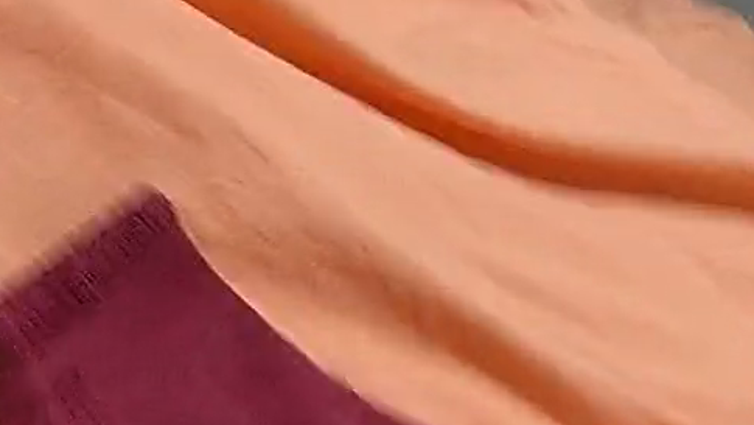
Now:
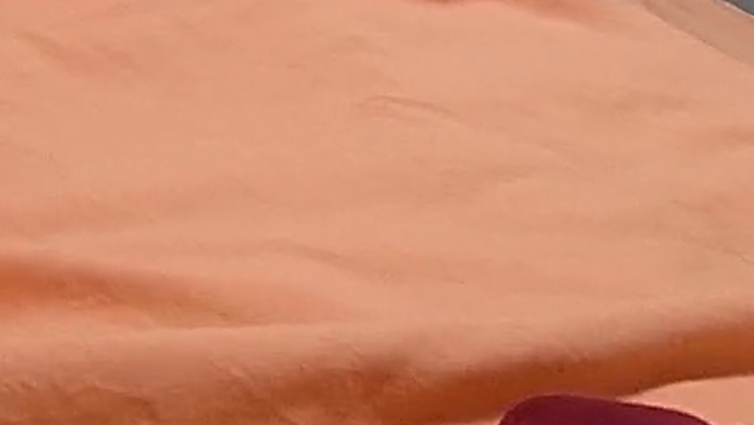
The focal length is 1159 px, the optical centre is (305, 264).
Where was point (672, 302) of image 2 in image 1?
out of view
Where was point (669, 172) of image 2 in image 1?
out of view
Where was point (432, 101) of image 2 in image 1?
out of view
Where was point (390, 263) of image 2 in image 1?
out of view
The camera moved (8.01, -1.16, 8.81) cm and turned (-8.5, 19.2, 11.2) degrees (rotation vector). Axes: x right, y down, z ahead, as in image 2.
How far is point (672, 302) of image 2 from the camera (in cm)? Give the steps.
In image 1: out of view, so can't triangulate
Depth: about 33.5 cm
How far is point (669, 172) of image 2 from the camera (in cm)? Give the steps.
In image 1: out of view, so can't triangulate
Depth: about 44.7 cm
